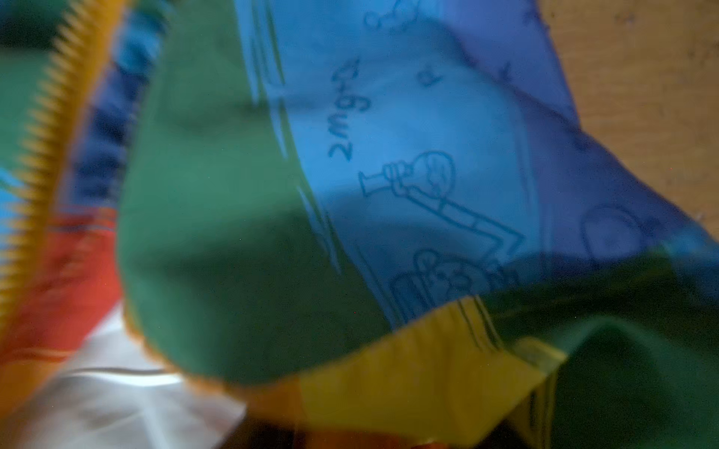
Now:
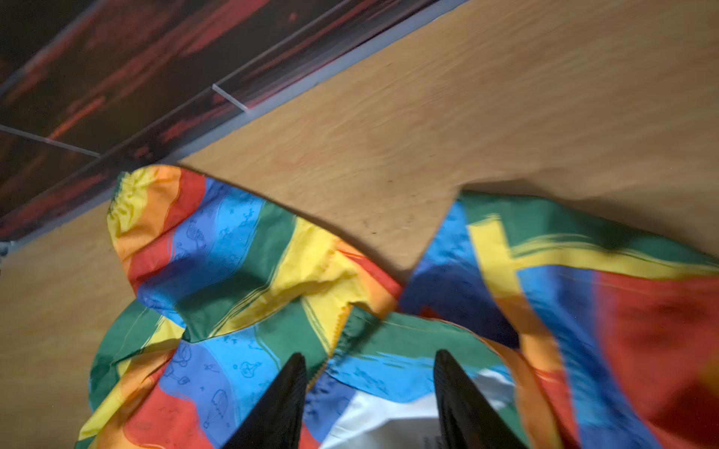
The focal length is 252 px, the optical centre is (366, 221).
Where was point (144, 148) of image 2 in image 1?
out of view
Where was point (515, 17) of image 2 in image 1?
out of view
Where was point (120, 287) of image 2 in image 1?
out of view
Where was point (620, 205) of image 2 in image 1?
out of view
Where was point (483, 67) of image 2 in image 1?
out of view
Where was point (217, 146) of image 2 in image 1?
out of view
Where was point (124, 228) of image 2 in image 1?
out of view
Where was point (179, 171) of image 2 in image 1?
out of view
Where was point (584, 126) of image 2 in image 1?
out of view
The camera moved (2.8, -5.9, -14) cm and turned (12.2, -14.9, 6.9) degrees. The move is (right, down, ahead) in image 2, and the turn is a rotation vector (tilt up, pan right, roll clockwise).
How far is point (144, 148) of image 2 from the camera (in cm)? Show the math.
Same point in image 1: out of view, so can't triangulate
Depth by eye ≈ 38.3 cm
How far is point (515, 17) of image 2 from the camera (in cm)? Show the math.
Same point in image 1: out of view, so can't triangulate
Depth by eye ≈ 24.3 cm
